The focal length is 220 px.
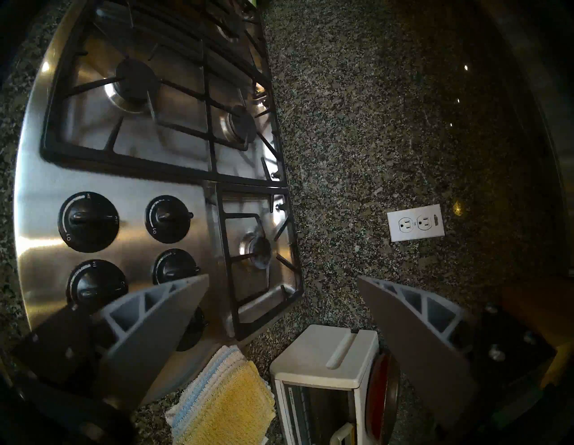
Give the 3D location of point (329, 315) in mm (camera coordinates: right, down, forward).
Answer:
(125, 259, 579)

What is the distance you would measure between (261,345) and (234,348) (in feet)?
0.457

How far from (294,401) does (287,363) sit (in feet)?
0.253

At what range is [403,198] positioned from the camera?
47.4cm

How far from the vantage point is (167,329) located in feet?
0.249

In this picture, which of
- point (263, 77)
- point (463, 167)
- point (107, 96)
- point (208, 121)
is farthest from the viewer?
point (263, 77)

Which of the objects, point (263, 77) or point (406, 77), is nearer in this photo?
point (406, 77)

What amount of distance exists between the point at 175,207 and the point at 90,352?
0.284 meters

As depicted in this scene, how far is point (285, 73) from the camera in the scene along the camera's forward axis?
2.048ft

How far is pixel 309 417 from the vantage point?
383 millimetres

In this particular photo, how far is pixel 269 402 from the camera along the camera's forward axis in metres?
0.297

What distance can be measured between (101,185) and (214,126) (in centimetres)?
21.9

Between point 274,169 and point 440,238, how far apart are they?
41.2cm

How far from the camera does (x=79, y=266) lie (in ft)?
0.649

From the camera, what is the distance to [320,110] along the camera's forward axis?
0.572m

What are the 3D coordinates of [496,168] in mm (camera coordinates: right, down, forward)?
(436, -105, 366)

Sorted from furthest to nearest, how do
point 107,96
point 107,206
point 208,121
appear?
point 208,121 → point 107,96 → point 107,206

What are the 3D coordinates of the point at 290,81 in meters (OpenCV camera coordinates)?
(0.023, -0.412, 0.616)

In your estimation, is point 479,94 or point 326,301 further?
point 326,301

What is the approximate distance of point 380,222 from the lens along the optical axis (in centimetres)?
50.4

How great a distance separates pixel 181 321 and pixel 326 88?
63.9 cm

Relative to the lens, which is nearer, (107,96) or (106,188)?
(106,188)

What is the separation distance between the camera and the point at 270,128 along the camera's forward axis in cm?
58.1
